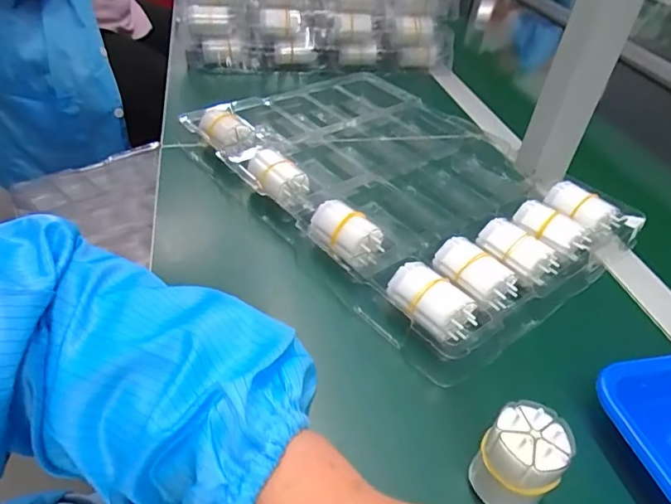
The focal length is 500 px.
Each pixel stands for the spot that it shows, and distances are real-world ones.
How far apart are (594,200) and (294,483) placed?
0.391m

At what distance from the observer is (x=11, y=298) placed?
231 mm

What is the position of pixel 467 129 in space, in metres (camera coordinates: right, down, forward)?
(0.160, -0.148, 0.601)

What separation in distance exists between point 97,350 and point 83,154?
1139 mm

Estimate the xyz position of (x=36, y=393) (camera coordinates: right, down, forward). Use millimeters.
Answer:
(-153, 72, 254)

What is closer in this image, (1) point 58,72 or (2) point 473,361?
(2) point 473,361

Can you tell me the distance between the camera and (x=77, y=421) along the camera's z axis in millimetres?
237

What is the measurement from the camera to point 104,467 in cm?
23.9

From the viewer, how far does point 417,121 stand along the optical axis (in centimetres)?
64.5

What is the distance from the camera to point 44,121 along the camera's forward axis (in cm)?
117.8

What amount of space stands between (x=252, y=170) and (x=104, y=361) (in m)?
0.281

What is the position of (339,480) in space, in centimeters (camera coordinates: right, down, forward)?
(0.2, 9.8, 21.2)

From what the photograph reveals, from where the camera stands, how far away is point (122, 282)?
0.285 metres

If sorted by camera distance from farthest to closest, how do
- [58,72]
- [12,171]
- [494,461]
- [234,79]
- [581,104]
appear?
[12,171] → [58,72] → [234,79] → [581,104] → [494,461]

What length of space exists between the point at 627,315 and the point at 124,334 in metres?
0.414

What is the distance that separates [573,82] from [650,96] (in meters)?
1.452

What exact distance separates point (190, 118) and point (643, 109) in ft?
5.574

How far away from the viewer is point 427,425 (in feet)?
1.283

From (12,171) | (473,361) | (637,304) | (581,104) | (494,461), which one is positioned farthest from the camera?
(12,171)

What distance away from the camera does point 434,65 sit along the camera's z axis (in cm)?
79.9

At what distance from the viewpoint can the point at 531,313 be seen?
0.392 meters

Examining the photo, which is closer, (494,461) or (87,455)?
(87,455)

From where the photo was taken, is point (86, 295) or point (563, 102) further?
point (563, 102)
